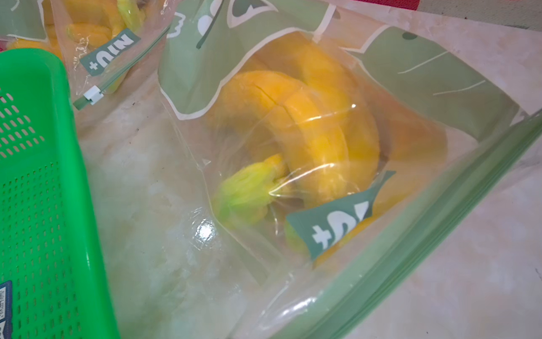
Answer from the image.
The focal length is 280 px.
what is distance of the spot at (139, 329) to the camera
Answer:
Approx. 7.6 inches
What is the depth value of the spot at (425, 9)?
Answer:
Approx. 18.6 inches
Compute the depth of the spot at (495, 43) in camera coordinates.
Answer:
Approx. 14.7 inches
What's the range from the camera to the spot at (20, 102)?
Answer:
Approx. 9.9 inches
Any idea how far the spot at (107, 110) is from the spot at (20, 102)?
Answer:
Approx. 3.5 inches
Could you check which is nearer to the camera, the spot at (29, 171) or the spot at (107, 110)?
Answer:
The spot at (29, 171)
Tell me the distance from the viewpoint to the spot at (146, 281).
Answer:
Approx. 8.5 inches
